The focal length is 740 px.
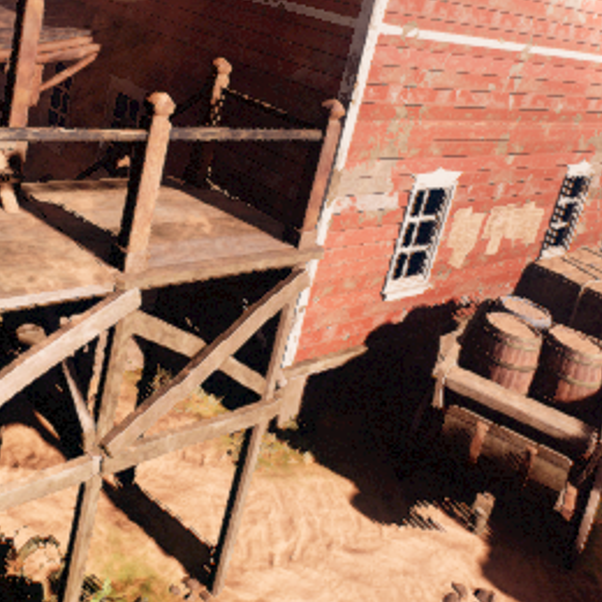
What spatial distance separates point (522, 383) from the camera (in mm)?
9332

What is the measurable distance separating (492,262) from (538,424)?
357 cm

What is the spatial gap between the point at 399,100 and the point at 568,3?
3.43 metres

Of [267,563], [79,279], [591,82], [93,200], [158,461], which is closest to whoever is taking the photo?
[79,279]

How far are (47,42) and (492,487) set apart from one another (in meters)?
7.40

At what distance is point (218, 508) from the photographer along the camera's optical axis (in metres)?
8.33

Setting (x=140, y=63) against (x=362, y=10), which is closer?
(x=362, y=10)

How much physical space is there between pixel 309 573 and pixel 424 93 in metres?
5.14

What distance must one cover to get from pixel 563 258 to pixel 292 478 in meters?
6.38

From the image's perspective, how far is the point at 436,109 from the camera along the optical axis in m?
8.98

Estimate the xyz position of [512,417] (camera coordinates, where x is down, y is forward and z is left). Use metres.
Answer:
(1.09, 8.84, -2.13)

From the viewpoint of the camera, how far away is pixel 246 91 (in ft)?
28.7

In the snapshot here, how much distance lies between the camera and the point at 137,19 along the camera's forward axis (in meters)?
9.99

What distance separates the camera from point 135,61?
33.4 feet

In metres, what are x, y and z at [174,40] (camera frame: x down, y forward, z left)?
(-3.53, 9.52, 1.70)

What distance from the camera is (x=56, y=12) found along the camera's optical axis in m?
10.2

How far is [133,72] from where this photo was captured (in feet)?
33.6

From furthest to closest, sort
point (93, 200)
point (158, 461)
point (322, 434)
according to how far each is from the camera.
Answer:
point (322, 434), point (158, 461), point (93, 200)

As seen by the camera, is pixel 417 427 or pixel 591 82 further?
pixel 591 82

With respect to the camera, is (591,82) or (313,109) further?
(591,82)

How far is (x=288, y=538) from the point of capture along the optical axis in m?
8.29

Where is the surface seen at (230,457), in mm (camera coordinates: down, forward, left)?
(1685, 9085, 878)

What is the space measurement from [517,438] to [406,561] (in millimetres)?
1693
